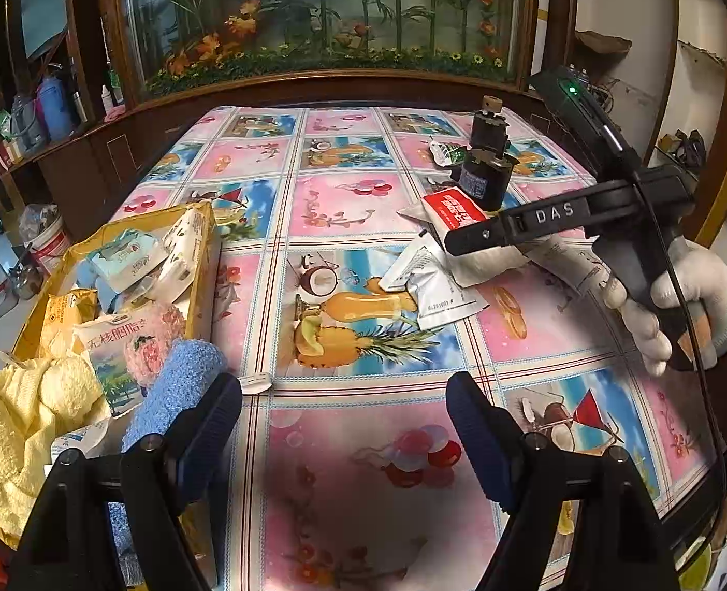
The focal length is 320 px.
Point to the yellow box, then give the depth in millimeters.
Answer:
[203, 261], 208 millimeters

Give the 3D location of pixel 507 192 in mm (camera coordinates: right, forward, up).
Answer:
(193, 380, 135)

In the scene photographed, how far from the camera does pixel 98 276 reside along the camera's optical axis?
210 millimetres

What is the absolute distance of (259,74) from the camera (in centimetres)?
106.2

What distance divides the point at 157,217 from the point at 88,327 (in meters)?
0.13

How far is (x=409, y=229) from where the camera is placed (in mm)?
310

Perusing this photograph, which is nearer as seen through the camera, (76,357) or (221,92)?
(76,357)

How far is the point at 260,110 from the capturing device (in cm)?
58.3

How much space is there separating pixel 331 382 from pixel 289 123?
1.713ft

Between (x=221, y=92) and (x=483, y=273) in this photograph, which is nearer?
(x=483, y=273)

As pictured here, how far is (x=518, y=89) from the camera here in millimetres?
1152

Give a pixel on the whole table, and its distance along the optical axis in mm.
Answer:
(359,273), 268 mm

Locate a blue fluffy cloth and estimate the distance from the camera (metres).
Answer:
(172, 392), 0.126 metres

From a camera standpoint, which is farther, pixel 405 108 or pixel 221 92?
pixel 221 92

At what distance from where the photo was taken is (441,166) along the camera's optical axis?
40.2cm

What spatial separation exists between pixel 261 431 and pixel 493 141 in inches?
20.53

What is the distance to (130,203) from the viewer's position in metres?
0.33

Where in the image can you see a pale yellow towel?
[16, 427]

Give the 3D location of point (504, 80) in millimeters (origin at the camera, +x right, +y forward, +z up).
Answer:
(693, 1160, 1012)

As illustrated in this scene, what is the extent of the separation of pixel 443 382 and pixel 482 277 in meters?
0.10

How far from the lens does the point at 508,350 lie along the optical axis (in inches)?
8.62
